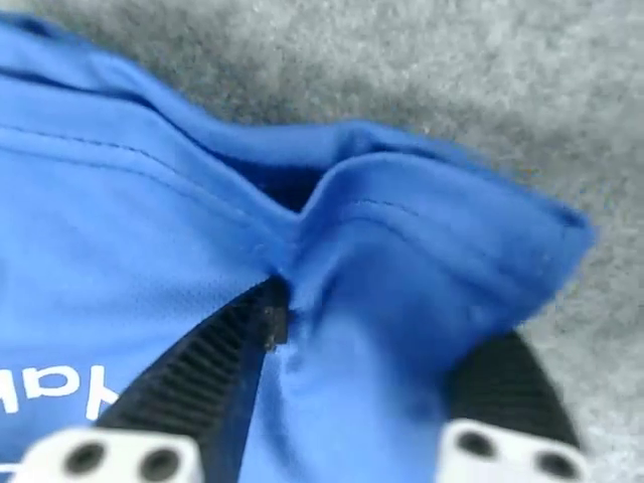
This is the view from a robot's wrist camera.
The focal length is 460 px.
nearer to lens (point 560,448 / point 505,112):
point 560,448
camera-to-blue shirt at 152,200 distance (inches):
4.7
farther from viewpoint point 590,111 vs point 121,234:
point 121,234
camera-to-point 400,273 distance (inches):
4.3
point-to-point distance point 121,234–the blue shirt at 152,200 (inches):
0.5
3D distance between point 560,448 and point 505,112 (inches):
2.6
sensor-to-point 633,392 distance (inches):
4.8
